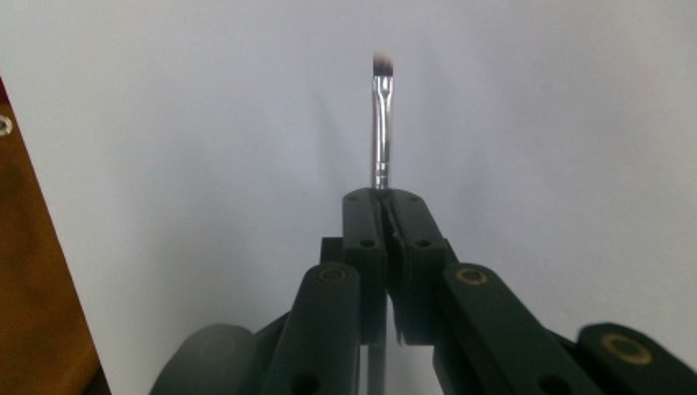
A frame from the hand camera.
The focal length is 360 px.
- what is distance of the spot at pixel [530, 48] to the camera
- approx. 152 millimeters
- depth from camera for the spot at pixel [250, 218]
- approx. 151 millimeters
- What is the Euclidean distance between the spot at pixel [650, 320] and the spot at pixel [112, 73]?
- approx. 250 millimeters
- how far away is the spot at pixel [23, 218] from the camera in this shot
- approx. 155 millimeters
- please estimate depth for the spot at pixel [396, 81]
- approx. 153 millimeters
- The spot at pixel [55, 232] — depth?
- approx. 156 millimeters
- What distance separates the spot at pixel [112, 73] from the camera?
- approx. 155 millimeters
